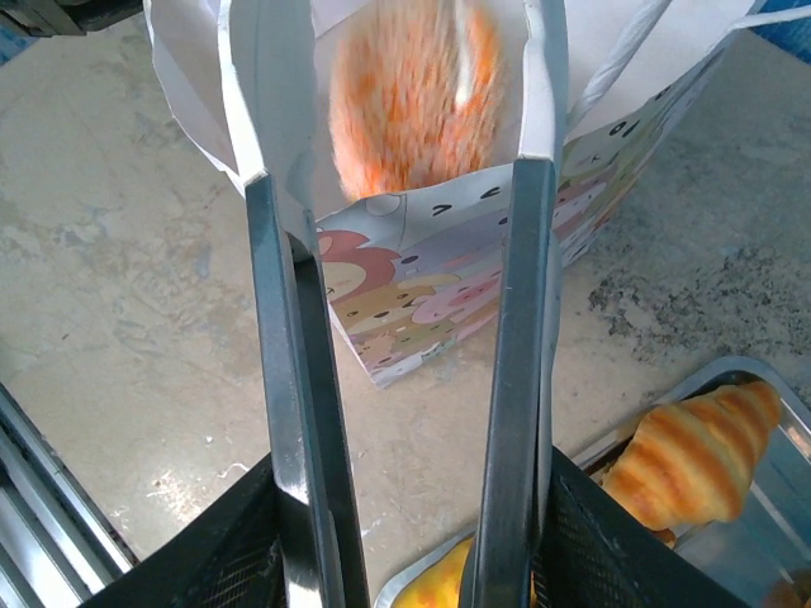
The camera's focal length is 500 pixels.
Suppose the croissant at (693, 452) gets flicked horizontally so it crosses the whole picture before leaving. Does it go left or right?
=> left
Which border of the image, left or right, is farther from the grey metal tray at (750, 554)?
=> left
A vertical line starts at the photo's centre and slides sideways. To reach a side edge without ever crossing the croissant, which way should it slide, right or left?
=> left
